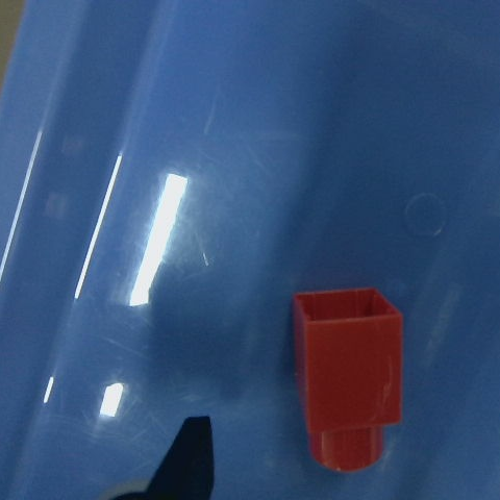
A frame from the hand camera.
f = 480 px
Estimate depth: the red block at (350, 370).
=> 152 mm
